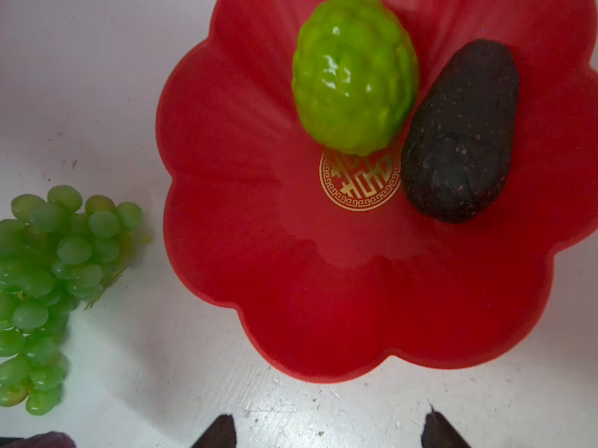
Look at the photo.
<question>Based on this wrist cam shot, is the blackish avocado near (458, 146) left of where the TCP is now?
(A) No
(B) Yes</question>
<answer>(A) No</answer>
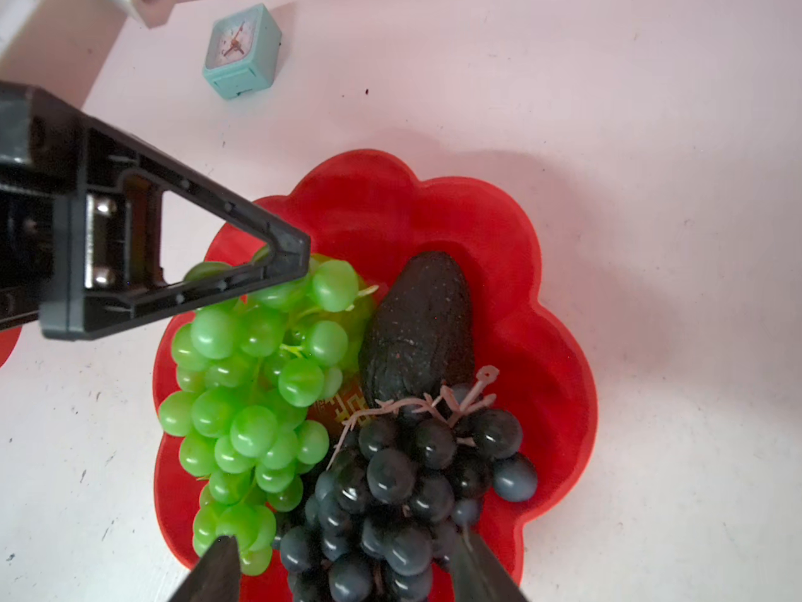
<question>Based on this wrist cam shot, is the fruit bowl near (371, 215) left of where the TCP is now?
(A) Yes
(B) No</question>
<answer>(B) No</answer>
